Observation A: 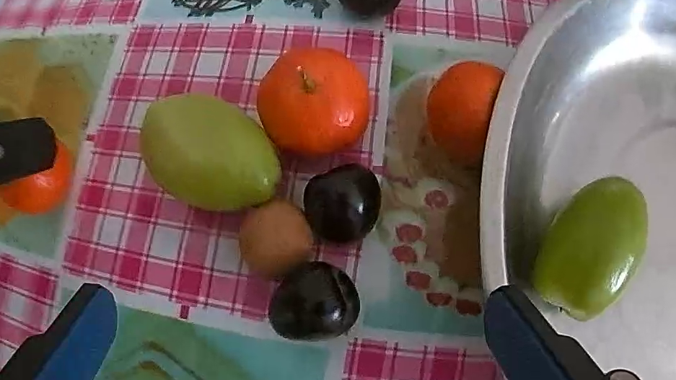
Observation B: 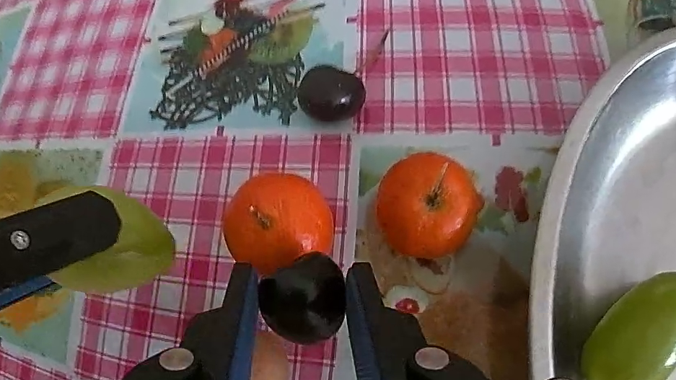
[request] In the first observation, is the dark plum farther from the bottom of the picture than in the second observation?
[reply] No
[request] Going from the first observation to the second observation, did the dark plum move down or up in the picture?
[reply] Up
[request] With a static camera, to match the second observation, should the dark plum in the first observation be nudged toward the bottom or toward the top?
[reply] Toward the top
